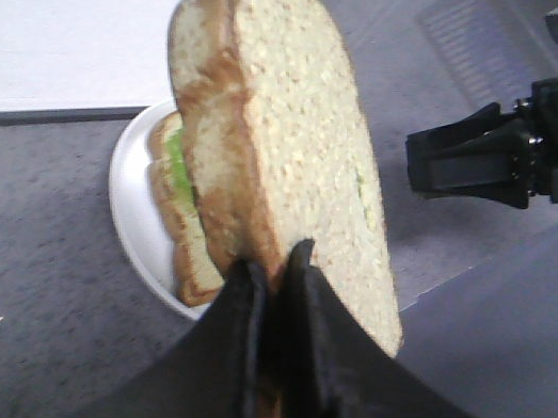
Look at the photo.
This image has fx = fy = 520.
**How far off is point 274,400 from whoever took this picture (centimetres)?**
around 11.5cm

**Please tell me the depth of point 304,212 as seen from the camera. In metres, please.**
around 0.133m

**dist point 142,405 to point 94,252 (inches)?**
around 10.3in

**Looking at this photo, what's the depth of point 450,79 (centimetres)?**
around 68.9cm

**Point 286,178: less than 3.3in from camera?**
no

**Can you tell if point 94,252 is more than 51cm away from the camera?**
no

